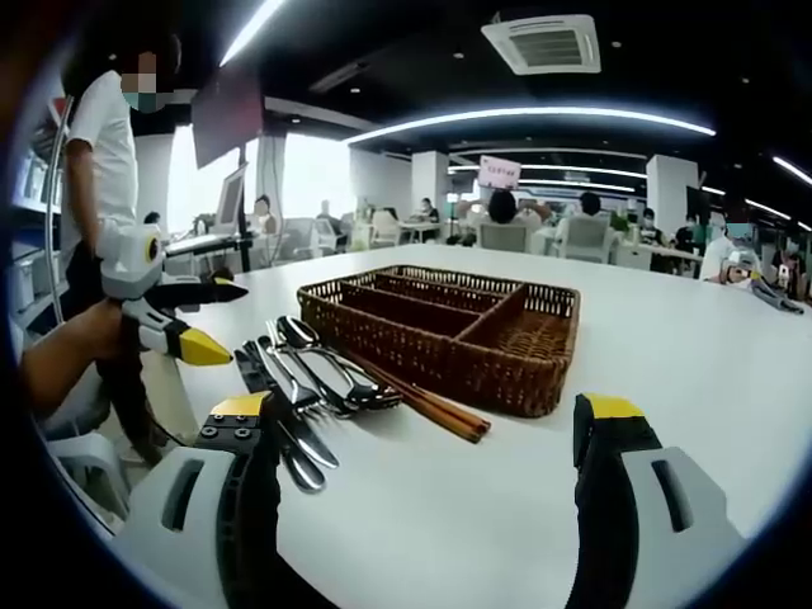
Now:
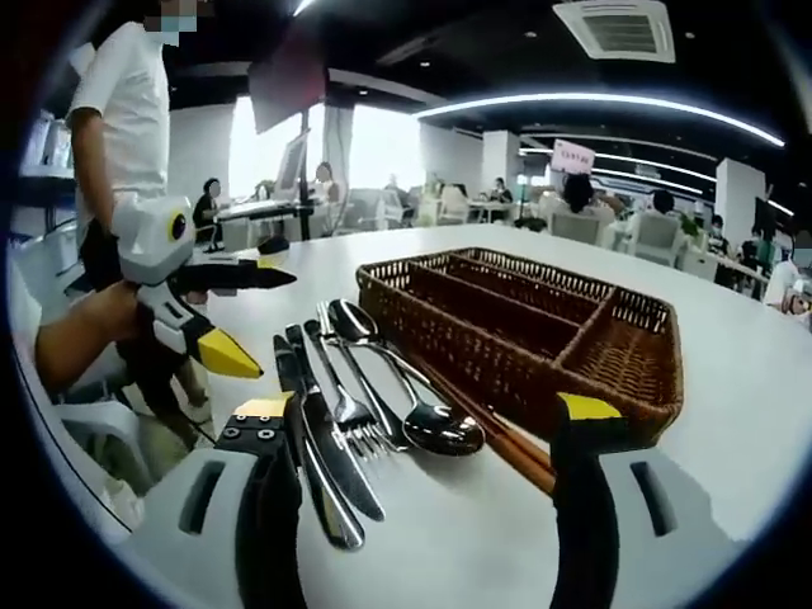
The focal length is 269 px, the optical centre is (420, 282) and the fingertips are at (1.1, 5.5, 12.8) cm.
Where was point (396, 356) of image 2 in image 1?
[336, 355]
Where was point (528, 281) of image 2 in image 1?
[444, 287]
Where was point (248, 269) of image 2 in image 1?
[209, 286]
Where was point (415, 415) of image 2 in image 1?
[353, 393]
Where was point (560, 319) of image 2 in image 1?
[467, 312]
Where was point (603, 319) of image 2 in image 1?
[509, 309]
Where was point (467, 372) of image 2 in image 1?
[392, 359]
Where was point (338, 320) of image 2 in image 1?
[286, 332]
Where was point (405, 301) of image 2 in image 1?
[340, 311]
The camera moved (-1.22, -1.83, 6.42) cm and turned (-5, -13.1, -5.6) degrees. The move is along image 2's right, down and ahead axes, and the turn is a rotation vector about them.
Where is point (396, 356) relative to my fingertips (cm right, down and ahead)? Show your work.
Same point in image 1: (336, 355)
Lens distortion: too large to triangulate
Depth by eye ≈ 23.6 cm
Right of the camera = (x - centre x) × depth / focal length = (396 - 420) × 23.6 / 269 = -2.1 cm
Down from the camera = (y - centre y) × depth / focal length = (356 - 282) × 23.6 / 269 = 6.5 cm
Offset = (right, down, depth) - fingertips = (-2.1, 6.5, 23.6) - (1.1, 5.5, 12.8) = (-3.2, 1.0, 10.8) cm
Would the fingertips close on that exact spot? no
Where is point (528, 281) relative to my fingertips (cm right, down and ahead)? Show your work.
Same point in image 1: (444, 287)
Lens distortion: too large to triangulate
Depth by eye ≈ 33.4 cm
Right of the camera ≈ 14.2 cm
Down from the camera ≈ -0.2 cm
Offset = (right, down, depth) - fingertips = (14.2, -0.2, 33.4) - (1.1, 5.5, 12.8) = (13.1, -5.7, 20.6) cm
Would the fingertips close on that exact spot? no
